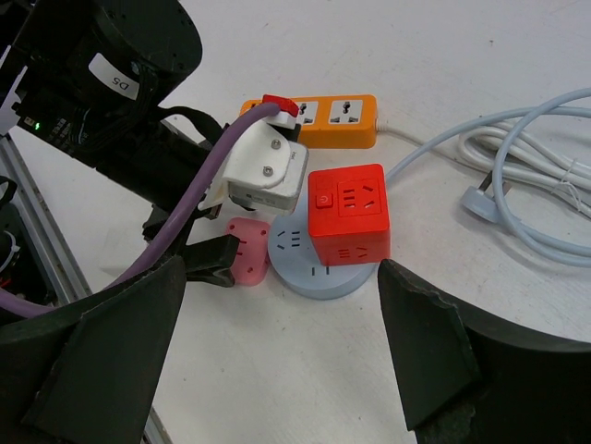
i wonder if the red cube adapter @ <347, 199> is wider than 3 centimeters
yes
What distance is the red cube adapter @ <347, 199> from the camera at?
Estimated at 27.4 centimeters.
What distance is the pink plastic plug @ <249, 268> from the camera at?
Somewhere near 34.9 centimeters.
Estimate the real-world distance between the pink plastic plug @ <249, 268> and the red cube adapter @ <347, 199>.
roughly 12.7 centimeters
